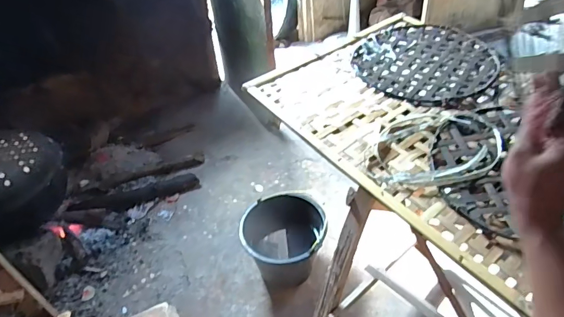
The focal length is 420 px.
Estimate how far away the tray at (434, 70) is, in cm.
117.3
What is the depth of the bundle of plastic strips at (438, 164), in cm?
88.0
